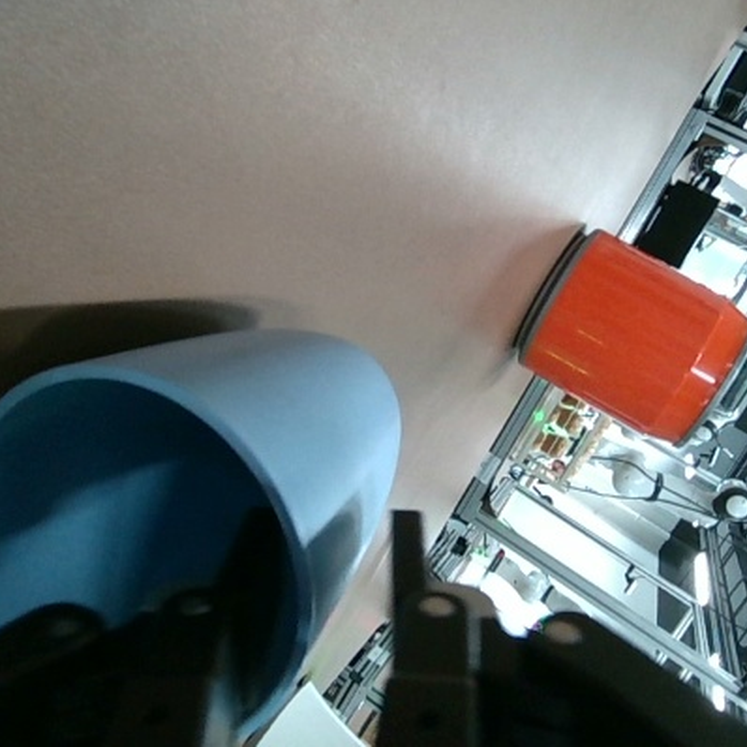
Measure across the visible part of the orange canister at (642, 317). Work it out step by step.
Real size ~ 17.3 cm
Endpoints: (593, 406), (671, 267)
Apparent size = sqrt((671 - 593)**2 + (406 - 267)**2) = 159 px
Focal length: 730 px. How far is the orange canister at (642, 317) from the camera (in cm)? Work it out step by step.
Distance from the camera = focal length * real size / apparent size = 730 * 17.3 / 159 = 79.4 cm
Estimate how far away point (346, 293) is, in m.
0.284
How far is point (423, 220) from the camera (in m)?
0.318
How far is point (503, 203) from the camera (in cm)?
43.1
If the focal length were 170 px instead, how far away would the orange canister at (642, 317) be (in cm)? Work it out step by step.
Distance from the camera = focal length * real size / apparent size = 170 * 17.3 / 159 = 18.5 cm
